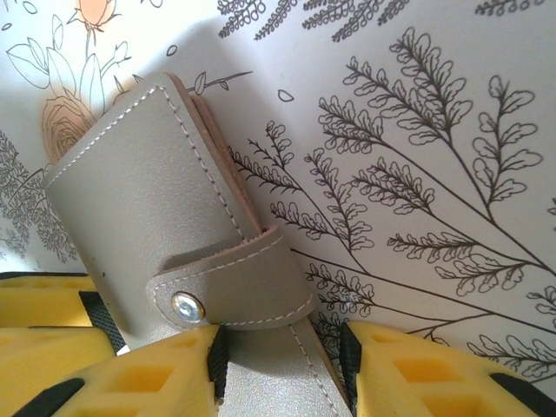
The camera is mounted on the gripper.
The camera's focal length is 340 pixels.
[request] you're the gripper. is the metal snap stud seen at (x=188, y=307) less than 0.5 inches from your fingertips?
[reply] no
